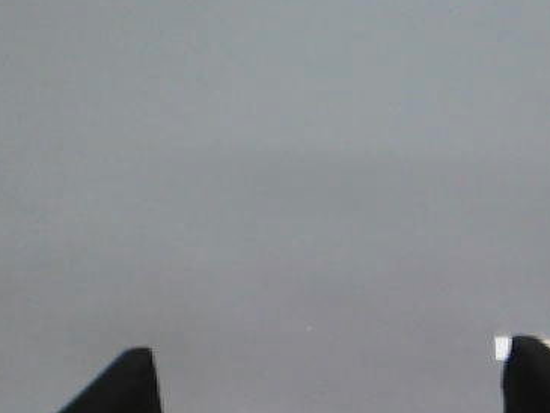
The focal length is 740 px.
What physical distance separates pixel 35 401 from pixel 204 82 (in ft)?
0.50

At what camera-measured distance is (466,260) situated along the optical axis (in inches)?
11.74

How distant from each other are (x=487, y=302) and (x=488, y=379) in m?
0.03

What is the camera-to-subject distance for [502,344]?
29.5cm

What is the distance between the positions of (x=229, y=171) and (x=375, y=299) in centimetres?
8.2

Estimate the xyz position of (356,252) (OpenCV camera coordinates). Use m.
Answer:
(0.034, 0.019, 0.305)

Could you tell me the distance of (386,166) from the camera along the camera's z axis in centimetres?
30.5

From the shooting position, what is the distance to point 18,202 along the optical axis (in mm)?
329

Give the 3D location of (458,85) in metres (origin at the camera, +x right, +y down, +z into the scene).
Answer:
(0.077, -0.051, 0.302)

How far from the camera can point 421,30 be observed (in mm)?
305

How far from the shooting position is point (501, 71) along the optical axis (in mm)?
299

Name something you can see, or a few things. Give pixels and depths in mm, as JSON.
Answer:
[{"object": "whiteboard", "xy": [329, 151], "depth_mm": 309}]

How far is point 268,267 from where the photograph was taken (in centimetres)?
31.1

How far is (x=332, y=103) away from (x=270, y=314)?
9.2 cm

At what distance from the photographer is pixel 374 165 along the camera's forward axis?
0.31 m

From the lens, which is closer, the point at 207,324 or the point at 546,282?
the point at 546,282
